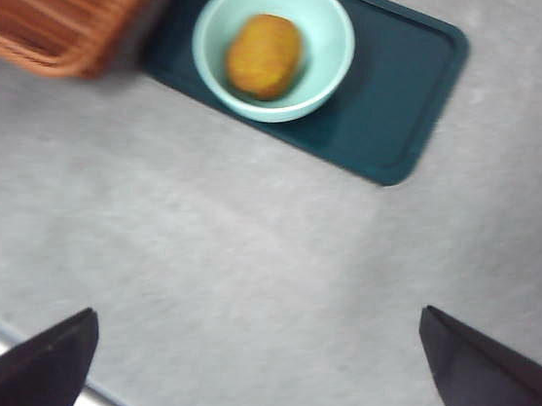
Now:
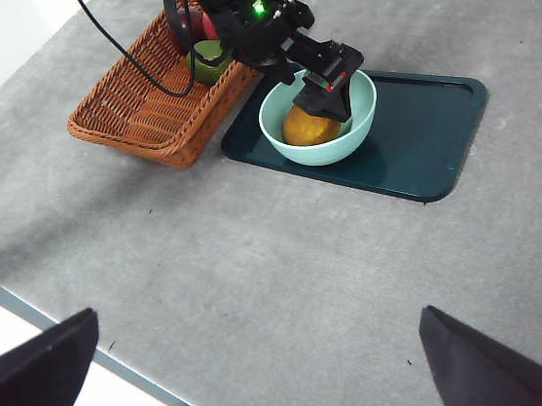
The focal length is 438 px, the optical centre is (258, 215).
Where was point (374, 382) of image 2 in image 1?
[304, 384]
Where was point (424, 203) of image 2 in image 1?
[379, 187]
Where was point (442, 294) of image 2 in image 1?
[383, 297]
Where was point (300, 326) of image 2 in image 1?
[232, 317]
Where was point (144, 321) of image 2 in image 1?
[44, 293]
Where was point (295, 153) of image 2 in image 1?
[245, 108]
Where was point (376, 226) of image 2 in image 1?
[325, 206]
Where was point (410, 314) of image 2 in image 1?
[349, 316]
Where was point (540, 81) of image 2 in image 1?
[527, 48]
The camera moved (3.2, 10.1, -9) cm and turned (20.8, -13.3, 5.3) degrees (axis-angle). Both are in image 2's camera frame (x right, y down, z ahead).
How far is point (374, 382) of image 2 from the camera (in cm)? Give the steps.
Match in image 1: (304, 384)
Lens distortion: small
Without the rotation = (304, 384) rotated by (-20.8, 13.3, -5.3) degrees = (470, 617)
Parallax in y = 617 - 382 = 235 px
Pixels from centre = 617 - 215 = 402 px
Depth = (focal length × move down - pixels from centre × move ahead) / parallax = (438 × 10.1 - 402 × (-9)) / 235 = (4423.8 - (-3618)) / 235 = 8041.8 / 235 = 34.2 cm
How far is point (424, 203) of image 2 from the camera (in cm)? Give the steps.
Match in image 1: (379, 187)
Lens distortion: small
Without the rotation = (379, 187) rotated by (-20.8, 13.3, -5.3) degrees = (511, 338)
Parallax in y = 338 - 203 = 135 px
Pixels from centre = 338 - 215 = 123 px
Depth = (focal length × move down - pixels from centre × move ahead) / parallax = (438 × 10.1 - 123 × (-9)) / 135 = (4423.8 - (-1107)) / 135 = 5530.8 / 135 = 41.0 cm
